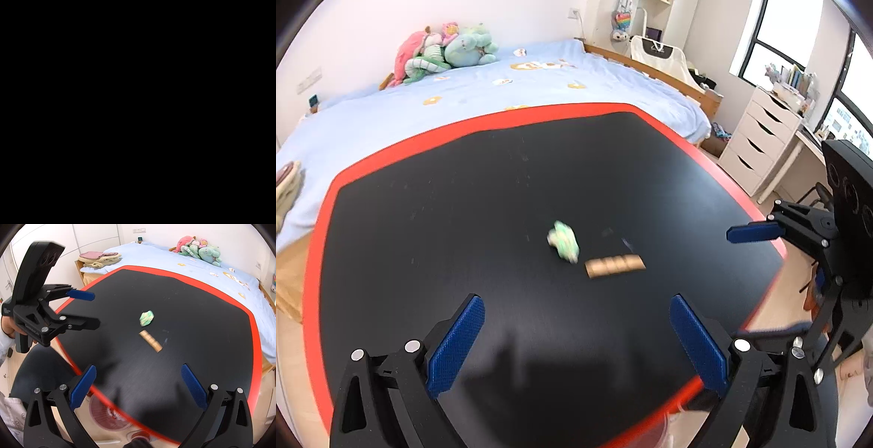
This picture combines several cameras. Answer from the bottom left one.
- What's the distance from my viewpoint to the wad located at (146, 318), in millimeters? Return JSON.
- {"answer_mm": 234}
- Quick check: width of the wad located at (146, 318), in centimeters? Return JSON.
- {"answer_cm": 3.6}
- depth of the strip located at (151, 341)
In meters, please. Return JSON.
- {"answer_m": 0.212}
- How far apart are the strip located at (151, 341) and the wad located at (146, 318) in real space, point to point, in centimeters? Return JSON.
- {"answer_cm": 5.5}
